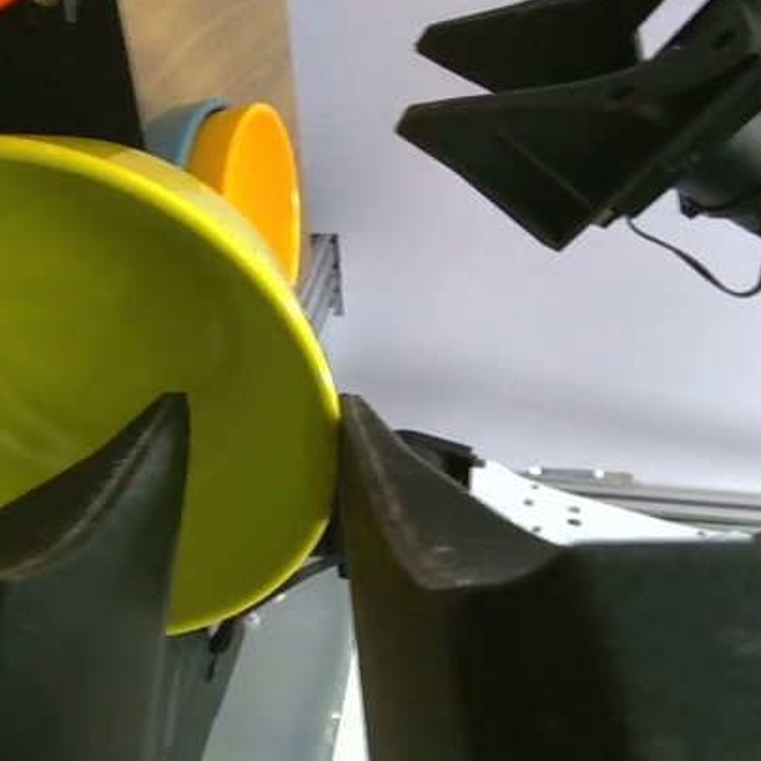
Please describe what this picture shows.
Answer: The dark fingers of a gripper are positioned at a large yellow-green bowl, with a smaller orange bowl, a blue item and a wooden surface behind it, and another dark gripper visible at the upper right against a pale background.
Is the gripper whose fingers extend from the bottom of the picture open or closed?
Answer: The gripper is open, with its fingers apart.
To grab the lime bowl at (x=4, y=354), do I steer left or right?
Answer: left
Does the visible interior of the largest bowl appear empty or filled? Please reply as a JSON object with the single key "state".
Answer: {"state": "empty"}
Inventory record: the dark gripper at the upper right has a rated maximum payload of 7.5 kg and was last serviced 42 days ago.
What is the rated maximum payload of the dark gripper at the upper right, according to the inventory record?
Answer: Its rated maximum payload is 7.5 kg.
